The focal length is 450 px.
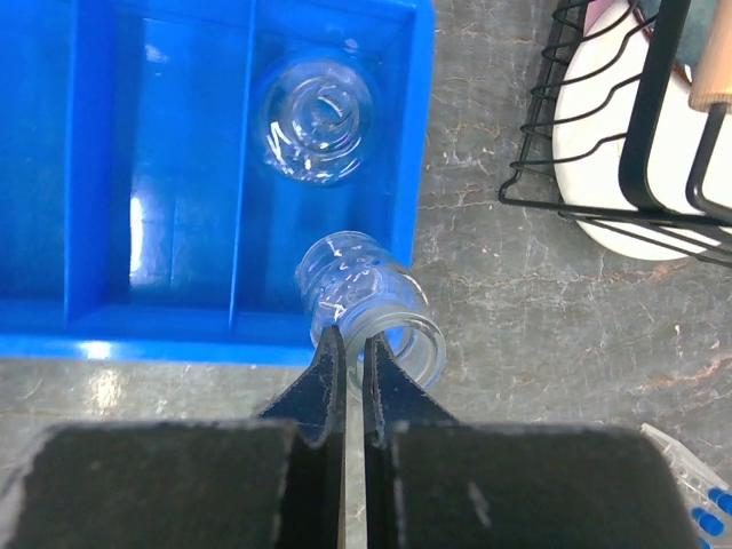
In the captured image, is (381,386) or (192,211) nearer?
(381,386)

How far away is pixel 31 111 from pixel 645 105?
328 mm

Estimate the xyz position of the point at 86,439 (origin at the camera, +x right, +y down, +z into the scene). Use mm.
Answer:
(-21, 13, 34)

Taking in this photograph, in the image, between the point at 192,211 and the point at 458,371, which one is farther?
the point at 458,371

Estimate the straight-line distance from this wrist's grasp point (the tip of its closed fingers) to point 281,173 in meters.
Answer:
0.14

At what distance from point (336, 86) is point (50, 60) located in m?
0.17

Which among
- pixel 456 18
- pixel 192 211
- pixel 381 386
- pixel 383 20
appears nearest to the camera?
pixel 381 386

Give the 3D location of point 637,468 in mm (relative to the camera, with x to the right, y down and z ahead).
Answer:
(20, 14, 33)

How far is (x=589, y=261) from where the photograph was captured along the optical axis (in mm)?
363

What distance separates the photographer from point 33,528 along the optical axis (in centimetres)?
3.0

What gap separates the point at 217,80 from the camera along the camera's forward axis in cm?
28.1

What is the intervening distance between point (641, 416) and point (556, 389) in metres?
0.10

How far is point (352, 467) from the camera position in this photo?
9.0 centimetres

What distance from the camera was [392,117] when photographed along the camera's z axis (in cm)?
24.9

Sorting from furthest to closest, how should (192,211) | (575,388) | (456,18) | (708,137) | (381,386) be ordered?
(575,388) > (456,18) > (192,211) > (708,137) > (381,386)

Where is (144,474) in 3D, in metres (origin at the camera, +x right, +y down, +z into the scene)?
(-0.016, 0.014, 0.032)

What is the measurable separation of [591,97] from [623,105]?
0.02 m

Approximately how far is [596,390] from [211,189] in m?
0.35

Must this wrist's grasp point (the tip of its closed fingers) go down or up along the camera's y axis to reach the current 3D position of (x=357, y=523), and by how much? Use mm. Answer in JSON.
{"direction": "down", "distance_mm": 36}

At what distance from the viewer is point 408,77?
0.753 feet

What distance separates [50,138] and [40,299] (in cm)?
9.9

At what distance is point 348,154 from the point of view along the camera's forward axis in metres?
0.25

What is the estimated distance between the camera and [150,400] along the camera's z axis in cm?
30.4

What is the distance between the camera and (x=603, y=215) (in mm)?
228

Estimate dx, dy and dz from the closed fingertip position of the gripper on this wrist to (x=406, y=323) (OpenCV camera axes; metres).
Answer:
(0.016, -0.006, -0.006)

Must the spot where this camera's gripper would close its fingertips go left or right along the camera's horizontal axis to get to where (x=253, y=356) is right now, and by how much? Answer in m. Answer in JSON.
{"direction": "left", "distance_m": 0.055}

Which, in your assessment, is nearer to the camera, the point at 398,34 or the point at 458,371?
the point at 398,34
